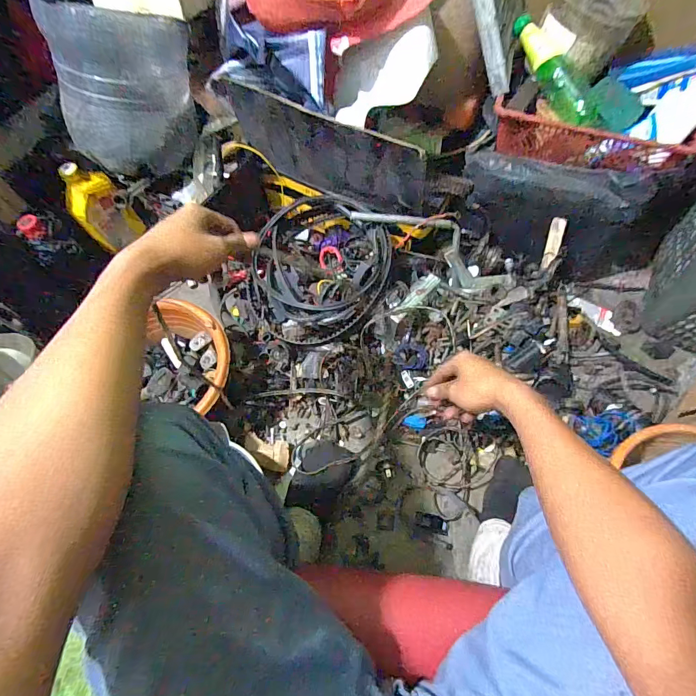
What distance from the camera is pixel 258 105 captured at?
723 millimetres

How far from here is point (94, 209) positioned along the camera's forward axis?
883mm

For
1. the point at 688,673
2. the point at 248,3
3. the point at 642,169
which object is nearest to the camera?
the point at 688,673

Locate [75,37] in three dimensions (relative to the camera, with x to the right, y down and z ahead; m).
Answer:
(-0.445, -0.507, 0.647)

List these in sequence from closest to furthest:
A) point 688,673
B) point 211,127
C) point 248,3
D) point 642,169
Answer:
point 688,673 < point 248,3 < point 642,169 < point 211,127

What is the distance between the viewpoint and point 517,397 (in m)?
0.409

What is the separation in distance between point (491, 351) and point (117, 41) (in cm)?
86.9

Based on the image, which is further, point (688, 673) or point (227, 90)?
point (227, 90)

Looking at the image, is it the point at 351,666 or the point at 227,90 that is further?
the point at 227,90

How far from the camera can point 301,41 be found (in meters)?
0.581

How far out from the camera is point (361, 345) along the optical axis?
741mm

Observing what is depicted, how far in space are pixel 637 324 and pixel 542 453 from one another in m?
0.626

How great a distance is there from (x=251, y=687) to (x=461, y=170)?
82.4cm

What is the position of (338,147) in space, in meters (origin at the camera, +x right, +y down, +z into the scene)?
(-0.017, -0.365, 0.719)

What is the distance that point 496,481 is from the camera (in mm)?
678

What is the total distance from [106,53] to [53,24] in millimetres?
75

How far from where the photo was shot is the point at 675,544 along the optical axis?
0.903 feet

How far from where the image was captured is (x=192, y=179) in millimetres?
851

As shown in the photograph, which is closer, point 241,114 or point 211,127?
point 241,114

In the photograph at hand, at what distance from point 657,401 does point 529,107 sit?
59.8 cm

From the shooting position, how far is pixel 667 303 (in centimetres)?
75.2

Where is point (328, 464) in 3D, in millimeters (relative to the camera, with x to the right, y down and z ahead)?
(-35, 215, 726)

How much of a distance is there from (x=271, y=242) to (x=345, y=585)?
63.5 centimetres
